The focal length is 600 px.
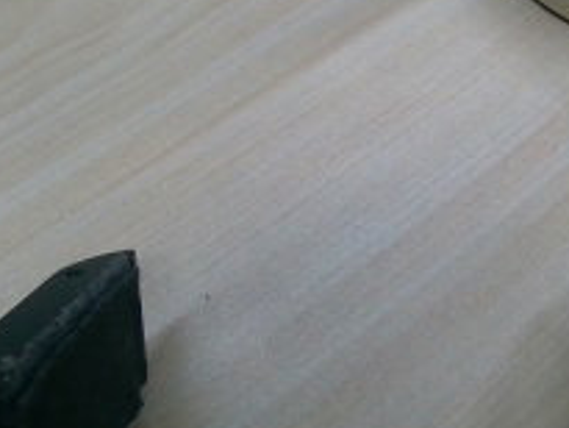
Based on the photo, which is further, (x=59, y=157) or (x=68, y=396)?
(x=59, y=157)

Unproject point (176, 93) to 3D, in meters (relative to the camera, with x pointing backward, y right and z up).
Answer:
(-0.138, -0.024, 0.027)

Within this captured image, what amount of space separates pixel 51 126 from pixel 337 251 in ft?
0.225

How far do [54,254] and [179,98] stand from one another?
0.043 metres

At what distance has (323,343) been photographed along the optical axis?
106 mm

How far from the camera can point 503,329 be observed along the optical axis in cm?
10.5

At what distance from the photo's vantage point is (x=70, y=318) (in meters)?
0.074

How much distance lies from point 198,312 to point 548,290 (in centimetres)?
6.5

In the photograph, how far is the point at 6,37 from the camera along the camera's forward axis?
15.1 cm

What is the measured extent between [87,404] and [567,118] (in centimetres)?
11.0

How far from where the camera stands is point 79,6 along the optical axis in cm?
15.4

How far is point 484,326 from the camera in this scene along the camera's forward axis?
0.105m

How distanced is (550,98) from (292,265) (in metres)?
0.069

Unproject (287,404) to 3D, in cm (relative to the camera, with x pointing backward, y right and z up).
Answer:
(-10.1, 0.1, -3.2)

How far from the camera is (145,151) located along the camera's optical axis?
0.130 m

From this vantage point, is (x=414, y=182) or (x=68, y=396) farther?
(x=414, y=182)

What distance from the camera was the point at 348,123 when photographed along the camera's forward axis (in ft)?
0.428

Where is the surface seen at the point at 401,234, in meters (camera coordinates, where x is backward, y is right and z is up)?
(-0.116, 0.023, -0.004)

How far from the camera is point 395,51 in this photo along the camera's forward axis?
5.53 inches

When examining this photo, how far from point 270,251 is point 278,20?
6.2cm

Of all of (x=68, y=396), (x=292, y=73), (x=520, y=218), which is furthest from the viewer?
(x=292, y=73)

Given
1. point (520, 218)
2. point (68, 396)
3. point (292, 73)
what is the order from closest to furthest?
point (68, 396) → point (520, 218) → point (292, 73)

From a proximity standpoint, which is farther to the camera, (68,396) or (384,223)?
(384,223)
